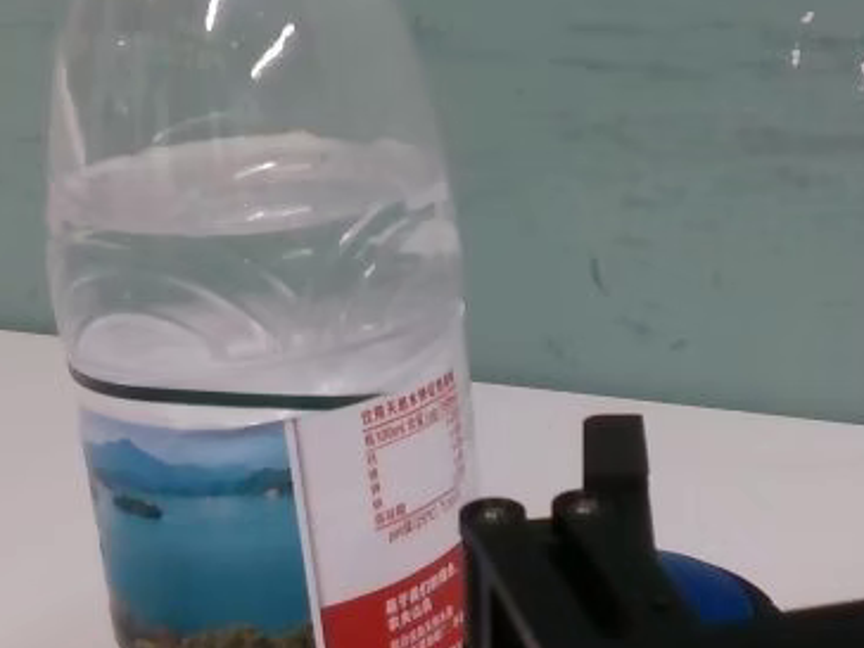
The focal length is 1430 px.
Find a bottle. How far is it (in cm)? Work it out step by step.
Pixel: (255, 243)
Edge pixels: (50, 255), (452, 217)
Span in pixels = √((452 − 50)² + (255 − 217)²) = 404 px
True span ≈ 6.1 cm
Distance from the camera = focal length × true span ÷ span in pixels = 1430 × 6.1 ÷ 404 = 21.6 cm
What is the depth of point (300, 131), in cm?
21.1
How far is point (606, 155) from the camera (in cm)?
52.2
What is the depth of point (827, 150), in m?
0.485
